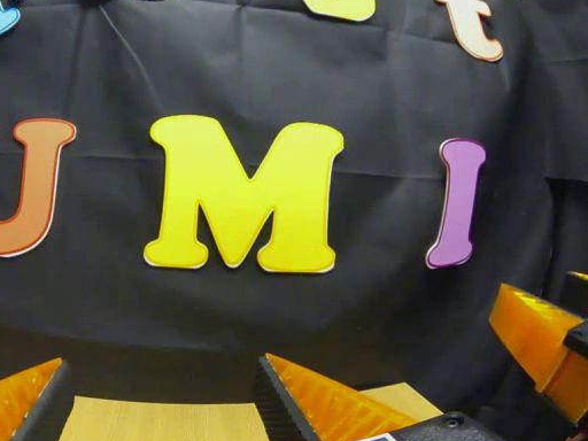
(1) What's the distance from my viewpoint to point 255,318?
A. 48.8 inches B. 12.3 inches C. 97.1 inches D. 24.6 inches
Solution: D.
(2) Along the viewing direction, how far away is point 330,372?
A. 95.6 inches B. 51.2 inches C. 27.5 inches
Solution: C.
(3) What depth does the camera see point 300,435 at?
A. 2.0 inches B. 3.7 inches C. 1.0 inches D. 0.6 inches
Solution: B.
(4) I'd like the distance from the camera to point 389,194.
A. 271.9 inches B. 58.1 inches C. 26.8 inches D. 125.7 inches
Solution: C.
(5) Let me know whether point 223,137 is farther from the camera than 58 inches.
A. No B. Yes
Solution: A.
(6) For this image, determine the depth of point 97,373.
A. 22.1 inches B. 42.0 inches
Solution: A.
